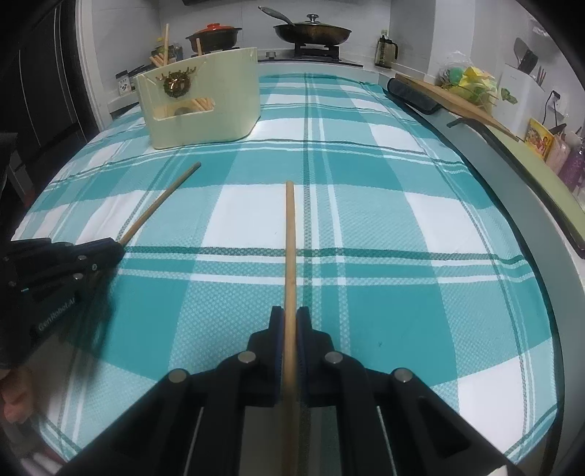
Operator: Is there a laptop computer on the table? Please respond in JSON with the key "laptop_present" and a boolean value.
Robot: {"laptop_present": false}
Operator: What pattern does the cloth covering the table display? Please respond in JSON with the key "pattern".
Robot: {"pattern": "checked"}
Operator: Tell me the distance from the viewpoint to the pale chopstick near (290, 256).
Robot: 15.2 cm from the camera.
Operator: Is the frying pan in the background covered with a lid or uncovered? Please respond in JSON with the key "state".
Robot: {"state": "covered"}
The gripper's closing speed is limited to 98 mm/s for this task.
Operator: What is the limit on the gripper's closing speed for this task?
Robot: 98 mm/s
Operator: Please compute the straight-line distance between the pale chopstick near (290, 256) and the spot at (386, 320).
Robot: Estimated: 7.6 cm.
